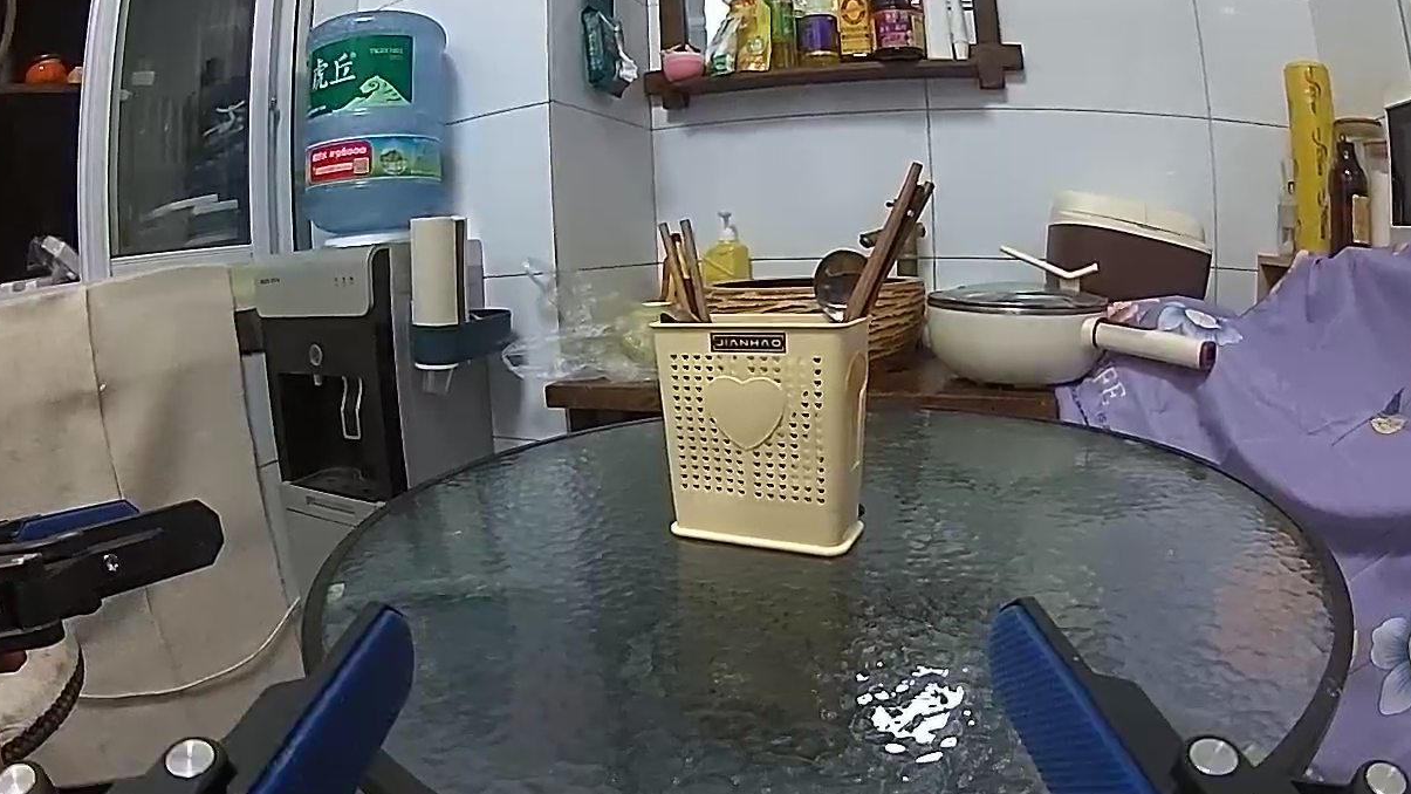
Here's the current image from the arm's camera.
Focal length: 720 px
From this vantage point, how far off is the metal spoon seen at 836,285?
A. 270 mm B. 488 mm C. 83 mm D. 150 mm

B

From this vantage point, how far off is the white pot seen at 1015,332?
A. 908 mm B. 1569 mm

A

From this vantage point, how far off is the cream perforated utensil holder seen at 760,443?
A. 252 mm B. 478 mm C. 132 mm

B

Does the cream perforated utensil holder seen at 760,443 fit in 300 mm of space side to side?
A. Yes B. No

A

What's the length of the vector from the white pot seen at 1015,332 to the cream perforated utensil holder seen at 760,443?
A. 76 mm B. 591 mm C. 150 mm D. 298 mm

B

